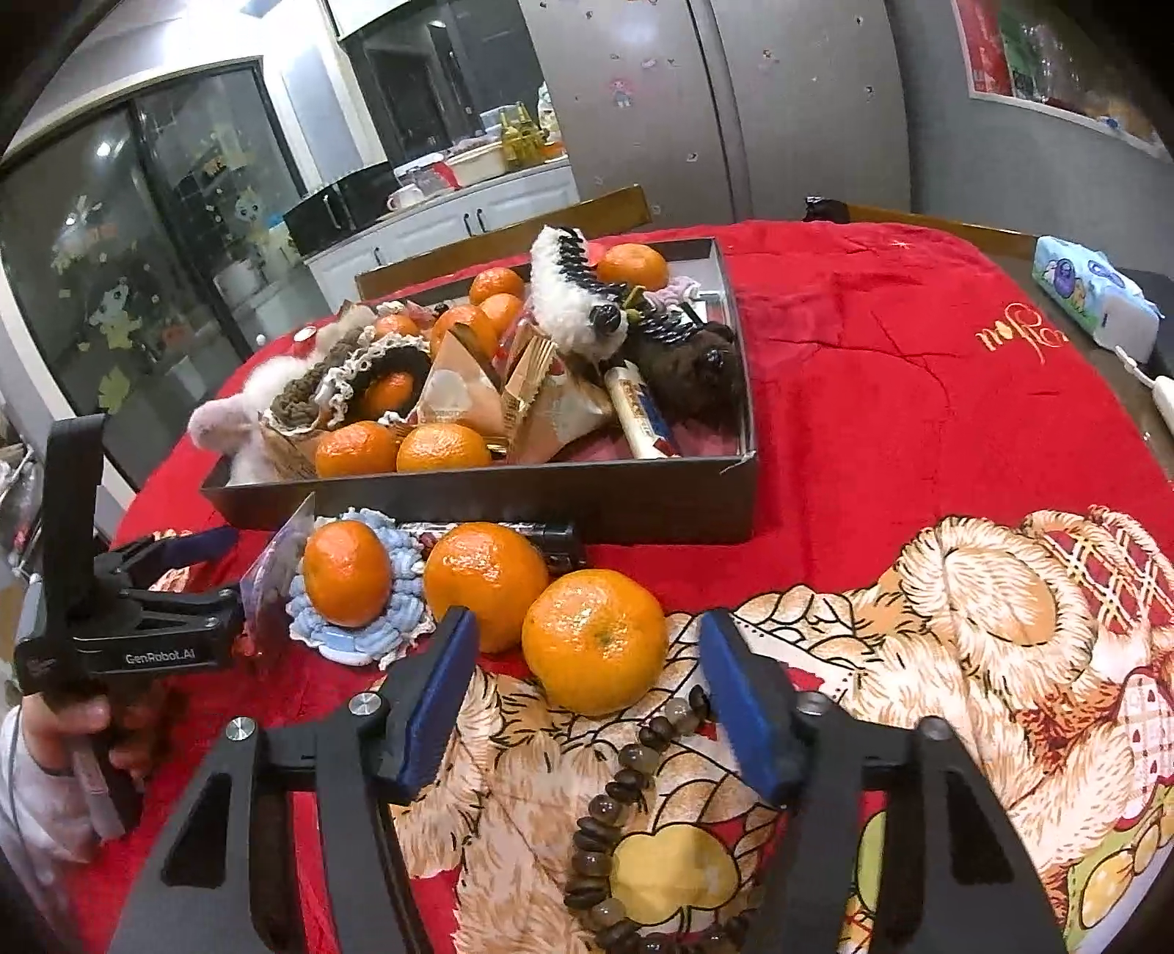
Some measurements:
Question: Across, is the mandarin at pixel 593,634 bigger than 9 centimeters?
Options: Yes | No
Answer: No

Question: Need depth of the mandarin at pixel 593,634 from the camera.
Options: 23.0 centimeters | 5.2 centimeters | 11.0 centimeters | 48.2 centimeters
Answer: 11.0 centimeters

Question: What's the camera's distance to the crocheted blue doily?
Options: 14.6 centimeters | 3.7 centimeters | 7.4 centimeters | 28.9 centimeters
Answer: 14.6 centimeters

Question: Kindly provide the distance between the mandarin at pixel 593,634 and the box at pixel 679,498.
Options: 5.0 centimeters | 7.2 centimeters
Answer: 5.0 centimeters

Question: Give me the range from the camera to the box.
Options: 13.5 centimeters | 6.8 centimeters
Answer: 13.5 centimeters

